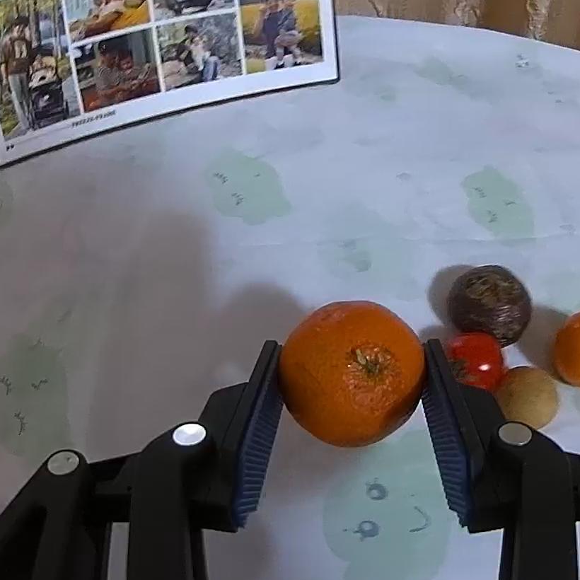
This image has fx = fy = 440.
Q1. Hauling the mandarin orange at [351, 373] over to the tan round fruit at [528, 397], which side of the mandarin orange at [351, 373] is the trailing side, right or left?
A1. Left.

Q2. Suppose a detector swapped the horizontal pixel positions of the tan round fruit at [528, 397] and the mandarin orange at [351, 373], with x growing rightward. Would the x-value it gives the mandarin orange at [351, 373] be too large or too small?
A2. Too large.

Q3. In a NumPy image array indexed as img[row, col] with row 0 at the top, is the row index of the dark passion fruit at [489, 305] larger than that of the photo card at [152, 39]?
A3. Yes.

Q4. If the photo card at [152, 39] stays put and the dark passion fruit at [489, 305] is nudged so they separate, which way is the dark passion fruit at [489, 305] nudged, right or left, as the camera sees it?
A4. Right.

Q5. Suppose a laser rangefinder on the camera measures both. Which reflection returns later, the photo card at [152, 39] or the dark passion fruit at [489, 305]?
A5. The photo card.

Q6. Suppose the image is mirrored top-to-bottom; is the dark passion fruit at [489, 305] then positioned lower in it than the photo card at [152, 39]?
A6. No.

